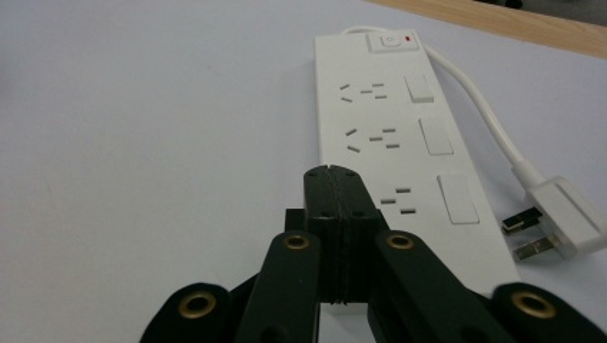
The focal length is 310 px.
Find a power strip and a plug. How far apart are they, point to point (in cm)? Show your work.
Power strip: pixel (388, 136), depth ~ 19.1 cm
Plug: pixel (571, 223), depth ~ 14.3 cm
Gap across the image ~ 8.5 cm
Depth gap = 19.1 - 14.3 = 4.8 cm
Total distance = sqrt(gap across the image**2 + depth gap**2) = sqrt(8.5**2 + 4.8**2) = 9.8 cm
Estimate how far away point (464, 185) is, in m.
0.17
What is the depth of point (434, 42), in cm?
28.9
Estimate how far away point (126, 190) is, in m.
0.21
